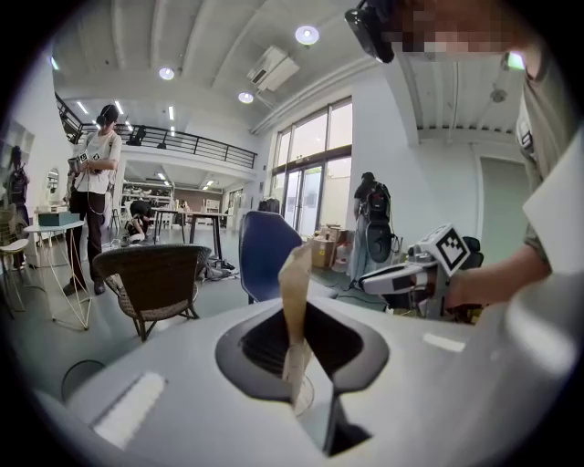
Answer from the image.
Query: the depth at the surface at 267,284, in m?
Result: 0.726
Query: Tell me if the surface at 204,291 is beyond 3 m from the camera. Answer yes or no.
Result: No
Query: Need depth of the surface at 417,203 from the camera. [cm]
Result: 178.3
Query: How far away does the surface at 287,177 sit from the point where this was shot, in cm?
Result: 457.6
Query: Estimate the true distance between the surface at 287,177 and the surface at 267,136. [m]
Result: 2.216
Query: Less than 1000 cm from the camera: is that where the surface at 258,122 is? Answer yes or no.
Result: Yes
